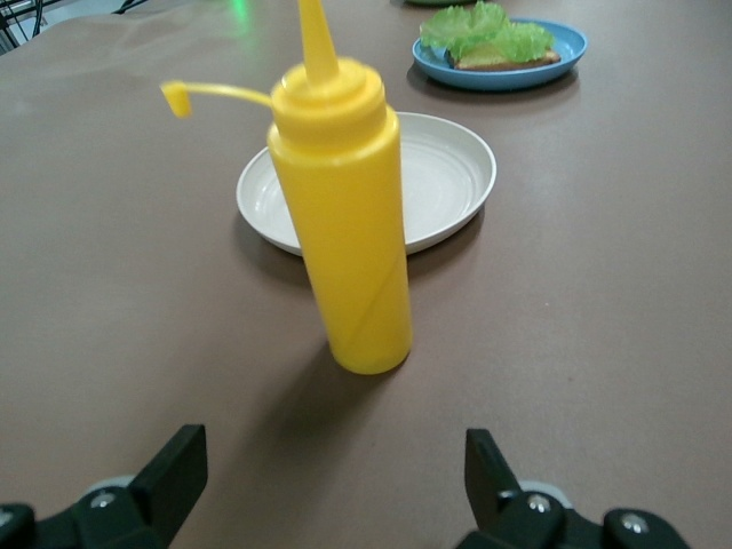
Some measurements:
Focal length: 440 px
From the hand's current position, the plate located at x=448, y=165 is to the right.
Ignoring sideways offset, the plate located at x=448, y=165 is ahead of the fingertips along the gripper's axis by 21.4cm.
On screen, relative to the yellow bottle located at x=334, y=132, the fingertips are lower.
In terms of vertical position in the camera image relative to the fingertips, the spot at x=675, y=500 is further down.
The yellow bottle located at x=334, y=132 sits 10.8cm from the gripper's fingertips.
